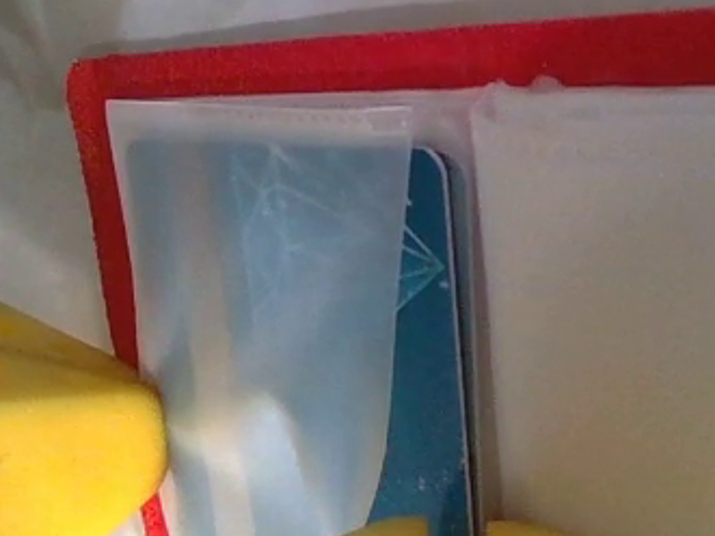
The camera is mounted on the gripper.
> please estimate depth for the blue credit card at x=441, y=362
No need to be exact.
Around 0.09 m
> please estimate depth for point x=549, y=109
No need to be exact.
Around 0.07 m
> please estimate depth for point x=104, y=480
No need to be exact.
Around 0.12 m
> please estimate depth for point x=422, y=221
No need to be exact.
Around 0.08 m
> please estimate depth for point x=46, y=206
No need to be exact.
Around 0.15 m
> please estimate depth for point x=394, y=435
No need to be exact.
Around 0.09 m
